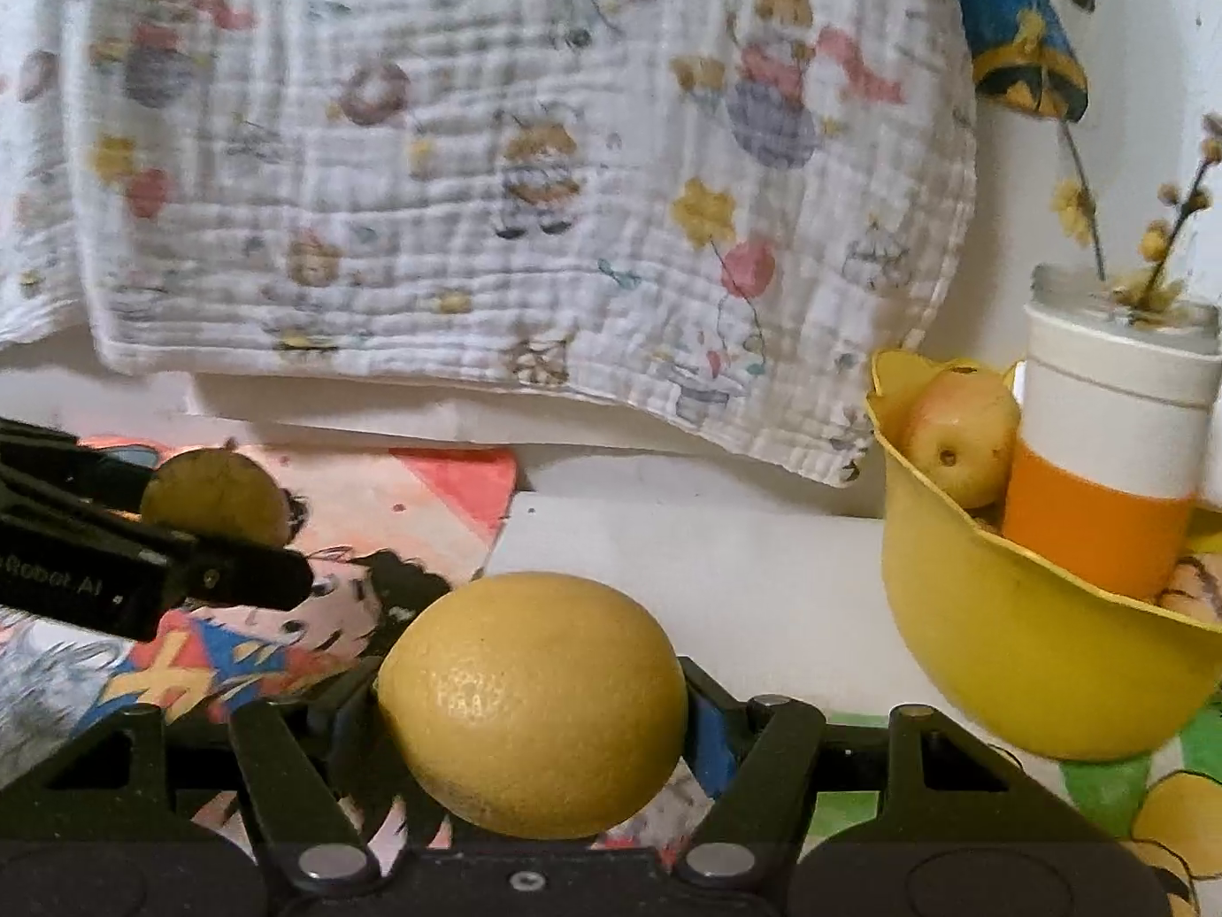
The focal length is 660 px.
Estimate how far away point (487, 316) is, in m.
0.308
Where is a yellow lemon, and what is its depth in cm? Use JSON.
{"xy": [532, 702], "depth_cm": 10.2}
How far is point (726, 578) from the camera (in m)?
0.299
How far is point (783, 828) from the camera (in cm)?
6.0
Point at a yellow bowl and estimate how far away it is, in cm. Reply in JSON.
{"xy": [1068, 669], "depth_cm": 14.9}
